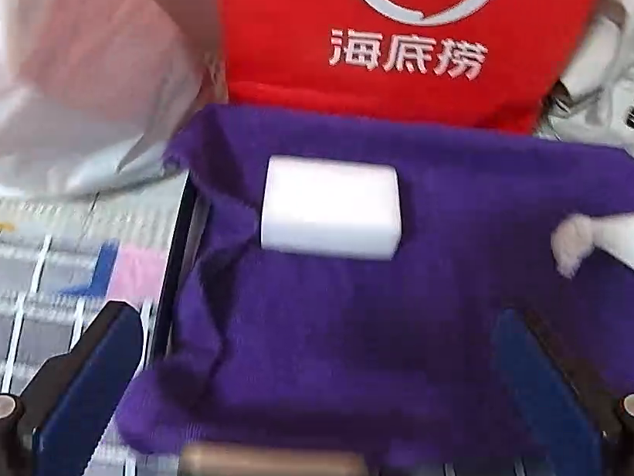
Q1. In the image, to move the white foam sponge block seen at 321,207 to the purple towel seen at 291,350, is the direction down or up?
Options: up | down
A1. down

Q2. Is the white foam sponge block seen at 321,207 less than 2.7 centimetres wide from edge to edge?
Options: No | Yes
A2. No

